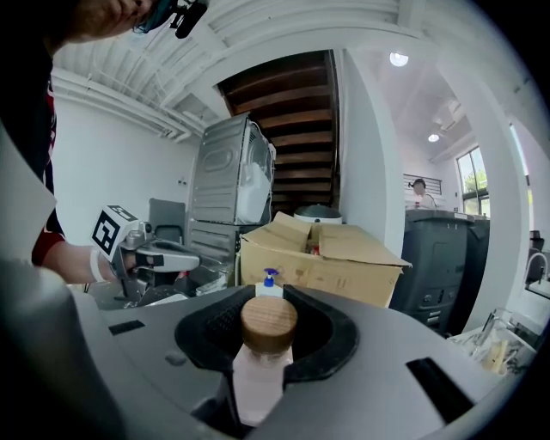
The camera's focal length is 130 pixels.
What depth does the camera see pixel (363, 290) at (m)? 0.282 meters.
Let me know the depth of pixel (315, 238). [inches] 33.1 inches.
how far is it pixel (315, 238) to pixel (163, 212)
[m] 2.142 meters.
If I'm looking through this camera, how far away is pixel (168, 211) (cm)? 171.3 centimeters.
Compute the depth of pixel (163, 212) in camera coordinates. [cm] 163.1 centimeters.
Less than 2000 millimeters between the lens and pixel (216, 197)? Yes.
